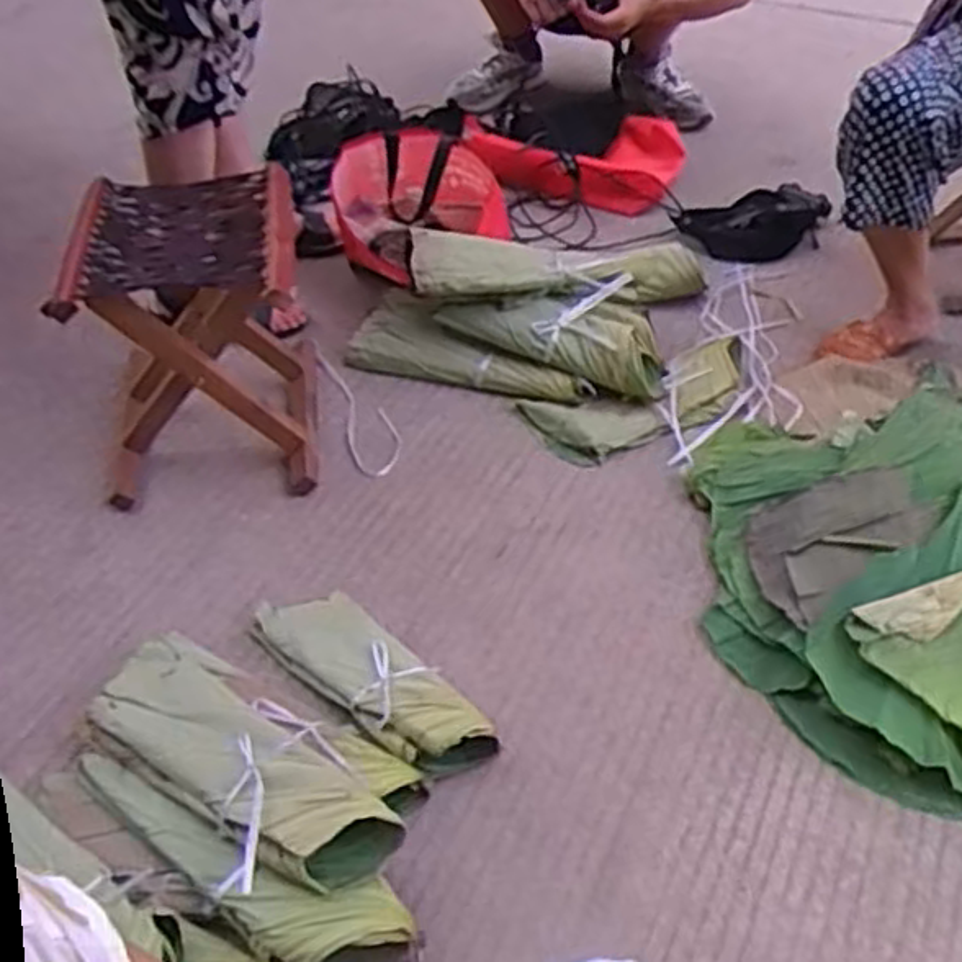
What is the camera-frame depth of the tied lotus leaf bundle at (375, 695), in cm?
111.9
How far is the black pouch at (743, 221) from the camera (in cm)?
185.8
